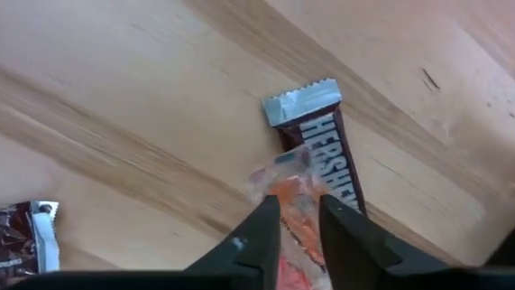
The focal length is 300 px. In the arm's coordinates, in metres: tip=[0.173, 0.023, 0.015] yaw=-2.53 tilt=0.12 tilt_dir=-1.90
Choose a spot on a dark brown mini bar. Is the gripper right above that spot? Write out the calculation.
Dark brown mini bar: pixel (324, 148)
Spot straight below the gripper: (296, 187)
Error right in the picture ~ 0.011 m
Error up in the picture ~ 0.018 m
Picture right, in the arm's axes = (cos(yaw), sin(yaw)) = (cos(-2.53), sin(-2.53)) = (-0.819, -0.574)
Picture up, in the arm's axes = (-sin(yaw), cos(yaw)) = (0.574, -0.819)
Move = error right * picture right + error up * picture up = 0.011 * (-0.819, -0.574) + 0.018 * (0.574, -0.819) = (0.001, -0.021) m
Target = tip + move = (0.173, 0.023) + (0.001, -0.021) = (0.174, 0.002) m
Distance to move = sqrt(0.001**2 + (-0.021)**2) = 0.021 m
Lined up (within 0.02 m)? 0.021 >= 0.02, so no
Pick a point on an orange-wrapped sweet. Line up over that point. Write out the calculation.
Orange-wrapped sweet: pixel (296, 262)
Spot straight below the gripper: (296, 187)
Error right in the picture ~ 0.000 m
Error up in the picture ~ -0.038 m
Picture right, in the arm's axes = (cos(yaw), sin(yaw)) = (cos(-2.53), sin(-2.53)) = (-0.819, -0.574)
Picture up, in the arm's axes = (-sin(yaw), cos(yaw)) = (0.574, -0.819)
Move = error right * picture right + error up * picture up = 0.000 * (-0.819, -0.574) + (-0.038) * (0.574, -0.819) = (-0.022, 0.031) m
Target = tip + move = (0.173, 0.023) + (-0.022, 0.031) = (0.151, 0.054) m
Distance to move = sqrt((-0.022)**2 + 0.031**2) = 0.038 m
Lined up before the move (within 0.02 m)? 0.038 >= 0.02, so no
